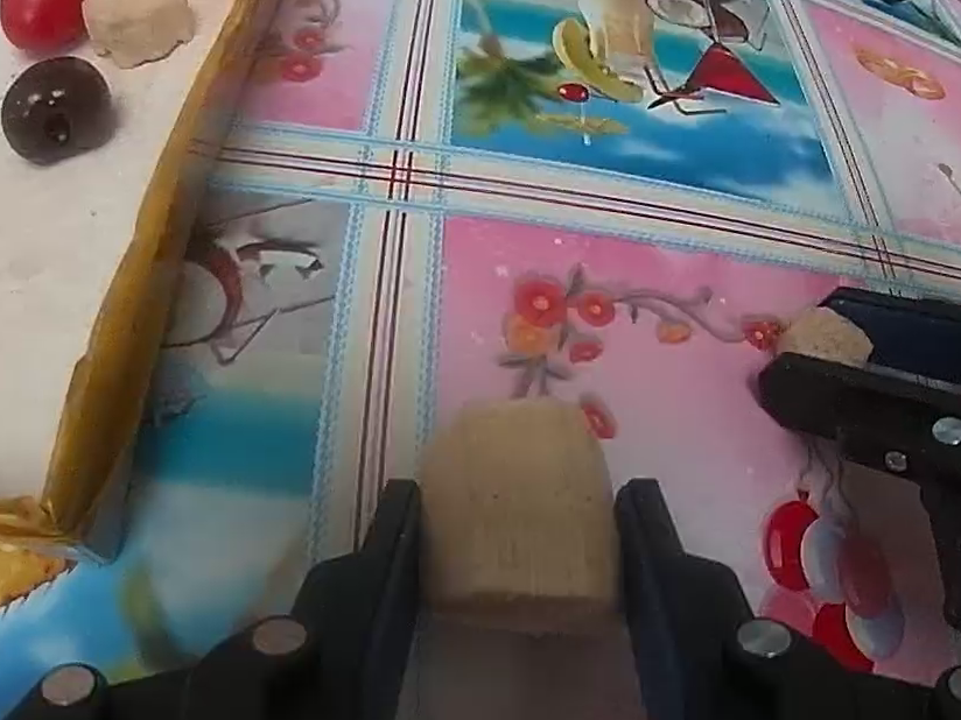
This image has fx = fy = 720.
Input: In image coordinates where y increases downward, which object has the bigger y value: the bigger beige block at (520, 522) or the pale chunk at (823, 338)?
Output: the bigger beige block
Input: Which way, right or left, is the wrong direction to pan the camera to centre the pale chunk at (823, 338)?
Output: left
Input: Answer true or false: the bigger beige block at (520, 522) is to the left of the pale chunk at (823, 338).
Output: true
